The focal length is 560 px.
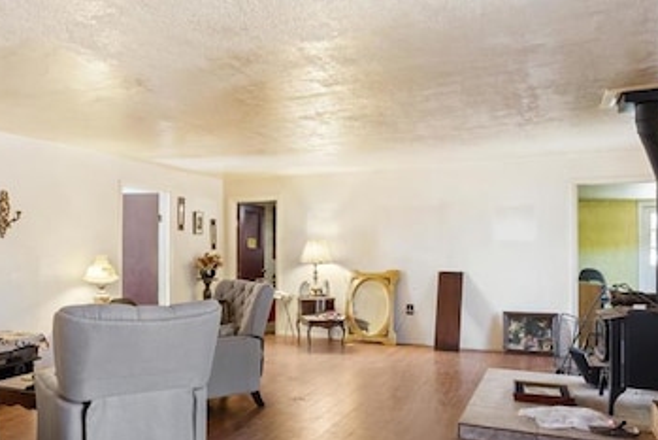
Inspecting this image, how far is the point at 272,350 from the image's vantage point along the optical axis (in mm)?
7140

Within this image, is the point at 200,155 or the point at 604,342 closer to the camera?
the point at 604,342

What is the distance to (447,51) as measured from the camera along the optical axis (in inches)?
124

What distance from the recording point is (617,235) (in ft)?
31.3

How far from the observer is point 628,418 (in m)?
4.19

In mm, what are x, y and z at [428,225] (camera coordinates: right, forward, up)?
(1262, 7594, -91)

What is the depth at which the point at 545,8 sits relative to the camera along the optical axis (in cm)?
263

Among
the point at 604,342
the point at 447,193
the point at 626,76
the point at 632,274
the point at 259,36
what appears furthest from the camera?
the point at 632,274

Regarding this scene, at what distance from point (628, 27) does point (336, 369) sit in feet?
13.9

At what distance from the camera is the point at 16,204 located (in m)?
4.95

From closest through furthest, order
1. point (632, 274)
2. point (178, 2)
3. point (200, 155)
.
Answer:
point (178, 2) → point (200, 155) → point (632, 274)

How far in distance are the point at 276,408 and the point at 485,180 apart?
4231 mm

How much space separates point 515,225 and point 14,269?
18.6 feet

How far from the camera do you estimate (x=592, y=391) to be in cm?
490

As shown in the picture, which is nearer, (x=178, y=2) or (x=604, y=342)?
(x=178, y=2)

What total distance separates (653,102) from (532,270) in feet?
10.8

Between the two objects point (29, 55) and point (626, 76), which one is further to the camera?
point (626, 76)

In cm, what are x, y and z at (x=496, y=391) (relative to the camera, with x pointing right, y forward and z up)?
(137, 481, -144)

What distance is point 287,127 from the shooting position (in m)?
4.91

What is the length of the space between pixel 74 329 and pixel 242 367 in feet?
7.03

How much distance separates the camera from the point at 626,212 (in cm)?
951

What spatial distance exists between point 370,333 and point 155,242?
314cm

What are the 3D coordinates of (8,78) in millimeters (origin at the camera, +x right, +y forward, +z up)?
(-1973, 3298, 868)
